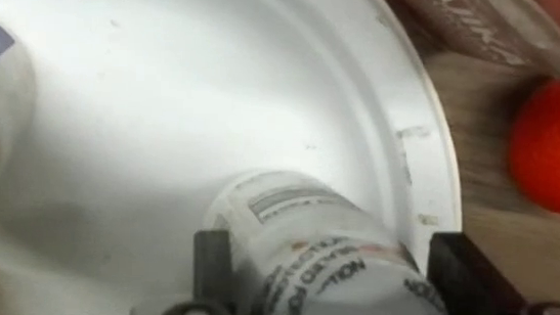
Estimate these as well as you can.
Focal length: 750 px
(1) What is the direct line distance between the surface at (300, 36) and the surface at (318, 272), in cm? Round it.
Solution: 8cm
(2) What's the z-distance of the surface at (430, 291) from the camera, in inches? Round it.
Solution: 6in
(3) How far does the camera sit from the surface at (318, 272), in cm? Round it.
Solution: 15cm
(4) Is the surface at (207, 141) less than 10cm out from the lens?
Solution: no
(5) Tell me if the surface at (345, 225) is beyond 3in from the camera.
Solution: yes
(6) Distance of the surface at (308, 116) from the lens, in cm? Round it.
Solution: 22cm
